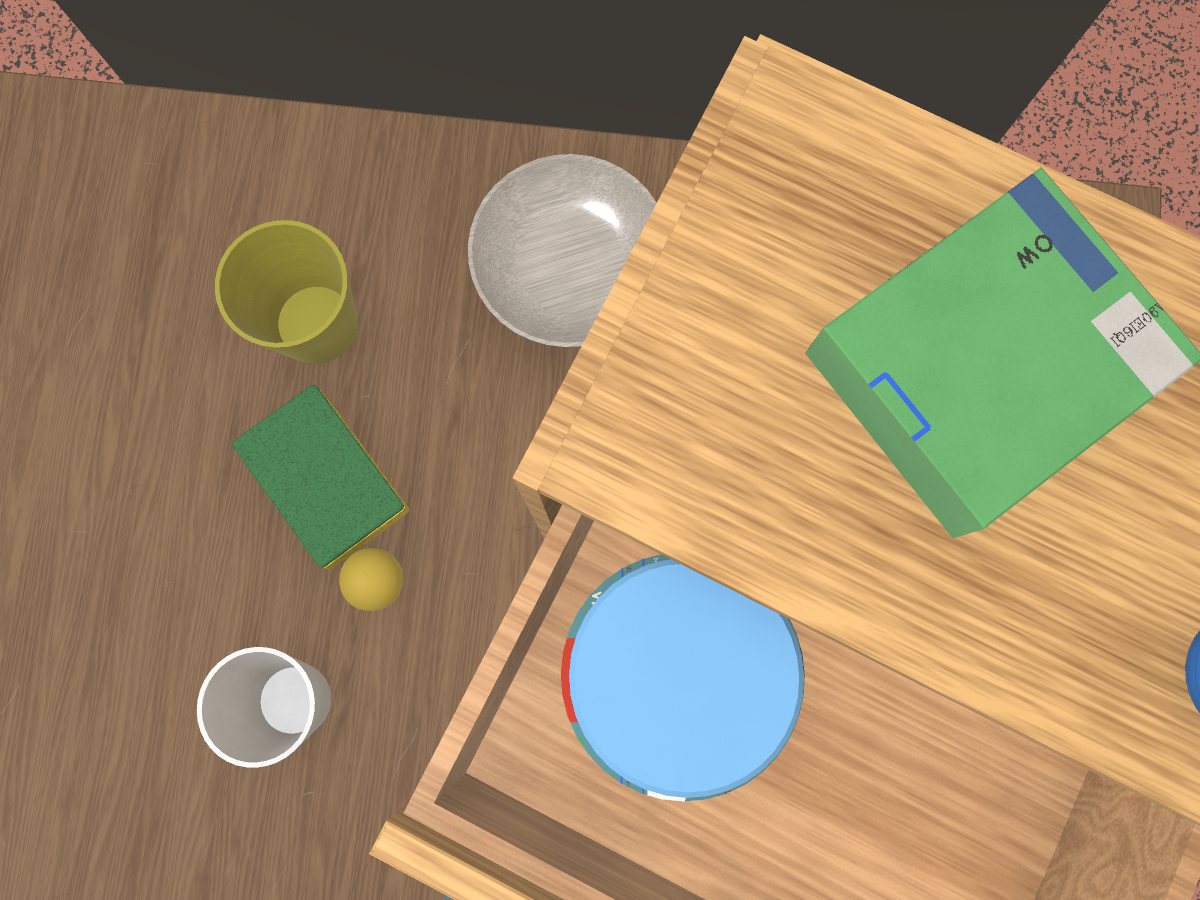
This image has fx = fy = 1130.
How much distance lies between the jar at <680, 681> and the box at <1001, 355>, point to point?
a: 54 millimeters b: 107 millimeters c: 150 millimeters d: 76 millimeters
c
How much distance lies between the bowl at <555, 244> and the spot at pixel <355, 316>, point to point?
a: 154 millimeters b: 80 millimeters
a
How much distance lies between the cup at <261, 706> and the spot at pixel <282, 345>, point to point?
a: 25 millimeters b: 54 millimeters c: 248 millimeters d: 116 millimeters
c
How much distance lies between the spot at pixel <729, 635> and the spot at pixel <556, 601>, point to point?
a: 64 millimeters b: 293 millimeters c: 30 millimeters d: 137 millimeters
d
